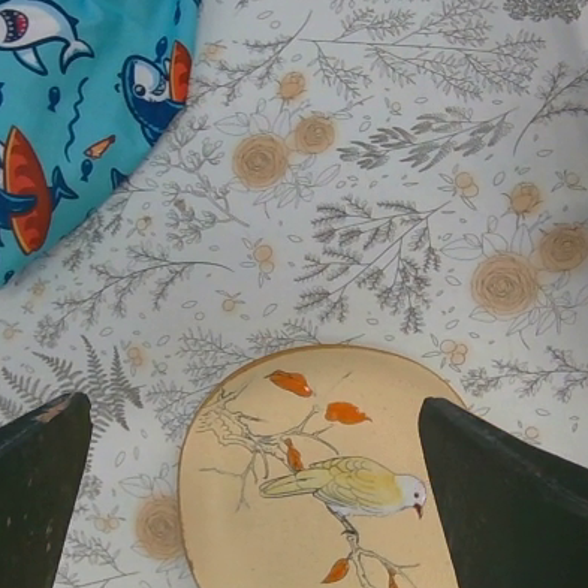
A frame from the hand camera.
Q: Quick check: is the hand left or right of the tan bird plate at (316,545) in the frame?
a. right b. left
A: b
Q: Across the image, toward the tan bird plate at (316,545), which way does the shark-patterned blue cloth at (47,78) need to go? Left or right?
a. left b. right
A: b
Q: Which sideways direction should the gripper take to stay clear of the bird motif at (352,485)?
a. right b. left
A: b
